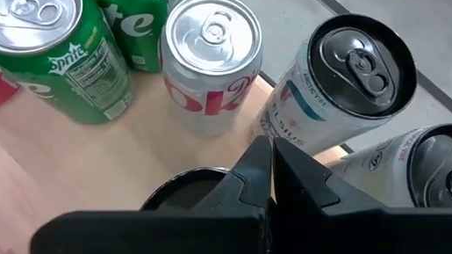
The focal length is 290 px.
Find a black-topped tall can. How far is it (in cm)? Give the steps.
Pixel: (345, 87)
Edges: (294, 63), (386, 122)
Size in the image = √((386 − 294)² + (122 − 63)²) = 109 px
Real size ≈ 4.9 cm
Depth = focal length × real size / size in the image = 290 × 4.9 / 109 = 13.0 cm
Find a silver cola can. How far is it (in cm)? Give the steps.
Pixel: (211, 40)
Edges: (162, 67), (261, 61)
Size in the image = √((261 − 162)² + (67 − 61)²) = 99 px
Real size ≈ 5.7 cm
Depth = focal length × real size / size in the image = 290 × 5.7 / 99 = 16.7 cm
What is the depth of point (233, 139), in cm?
26.6
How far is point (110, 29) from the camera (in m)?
0.184
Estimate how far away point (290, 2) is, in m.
1.578
